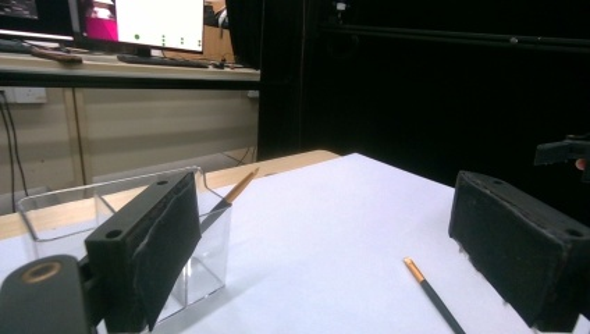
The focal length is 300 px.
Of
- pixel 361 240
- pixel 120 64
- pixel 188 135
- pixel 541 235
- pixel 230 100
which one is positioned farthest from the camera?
pixel 230 100

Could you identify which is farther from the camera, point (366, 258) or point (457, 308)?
point (366, 258)

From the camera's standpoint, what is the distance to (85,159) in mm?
1350

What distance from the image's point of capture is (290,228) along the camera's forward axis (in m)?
0.394

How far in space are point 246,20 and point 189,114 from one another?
0.873 metres

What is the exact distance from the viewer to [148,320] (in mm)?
63

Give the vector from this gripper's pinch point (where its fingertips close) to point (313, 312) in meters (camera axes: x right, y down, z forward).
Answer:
(0.007, 0.123, 0.155)

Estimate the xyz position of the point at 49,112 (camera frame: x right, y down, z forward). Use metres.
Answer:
(-0.976, -0.217, 1.186)

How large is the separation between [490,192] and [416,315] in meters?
0.249

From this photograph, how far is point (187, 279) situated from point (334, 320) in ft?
0.432

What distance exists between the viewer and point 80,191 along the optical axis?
214mm

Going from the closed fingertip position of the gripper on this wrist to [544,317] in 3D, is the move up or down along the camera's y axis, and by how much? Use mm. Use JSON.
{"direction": "down", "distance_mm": 25}

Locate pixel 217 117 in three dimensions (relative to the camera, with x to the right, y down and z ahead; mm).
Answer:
(-470, -299, 1829)

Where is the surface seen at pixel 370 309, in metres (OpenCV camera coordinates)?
(0.071, 0.134, 0.281)

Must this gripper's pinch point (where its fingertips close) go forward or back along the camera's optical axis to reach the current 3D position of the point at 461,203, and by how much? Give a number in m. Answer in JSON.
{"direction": "back", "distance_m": 0.022}

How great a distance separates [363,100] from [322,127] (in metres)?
0.305

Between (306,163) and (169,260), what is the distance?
0.624 meters

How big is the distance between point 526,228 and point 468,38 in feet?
4.220

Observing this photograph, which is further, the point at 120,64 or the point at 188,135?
the point at 188,135

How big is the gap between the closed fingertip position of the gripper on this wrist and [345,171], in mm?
516

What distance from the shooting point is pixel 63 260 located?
5.7 cm

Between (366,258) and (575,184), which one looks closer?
(366,258)

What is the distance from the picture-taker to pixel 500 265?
0.247 ft

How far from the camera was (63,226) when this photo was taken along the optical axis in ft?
0.685

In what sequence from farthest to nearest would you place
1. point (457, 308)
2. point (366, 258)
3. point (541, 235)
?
point (366, 258), point (457, 308), point (541, 235)

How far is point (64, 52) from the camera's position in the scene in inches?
52.69

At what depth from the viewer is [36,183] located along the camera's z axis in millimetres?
1231
